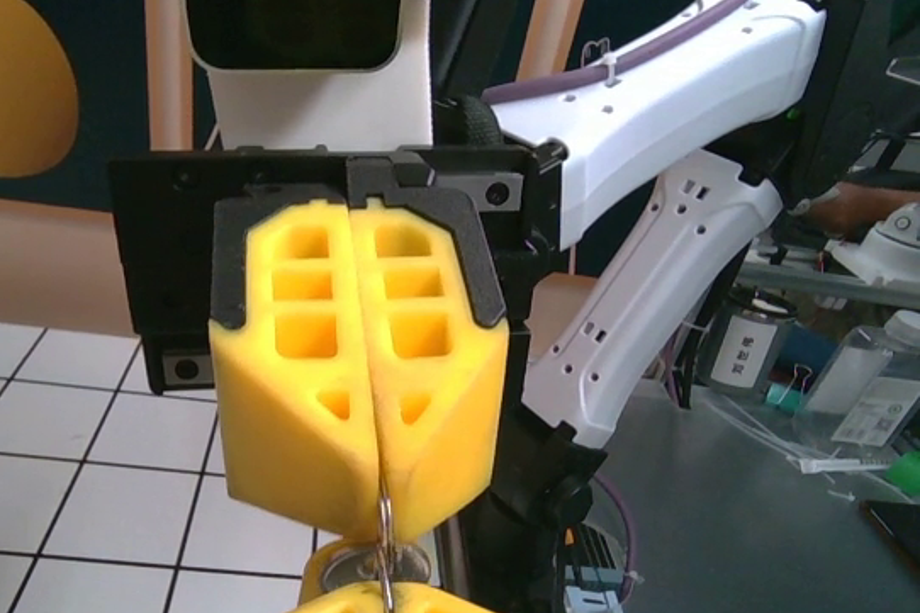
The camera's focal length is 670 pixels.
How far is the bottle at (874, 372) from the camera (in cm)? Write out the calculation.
Physical size ≈ 16.4 cm
Edge pixels: (837, 455), (902, 311)
Size in the image = √((902 − 837)² + (455 − 311)²) = 158 px
Depth = focal length × physical size ÷ size in the image = 670 × 16.4 ÷ 158 = 69.5 cm
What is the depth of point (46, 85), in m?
0.644
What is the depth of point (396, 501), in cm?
9.5
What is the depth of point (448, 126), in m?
0.242
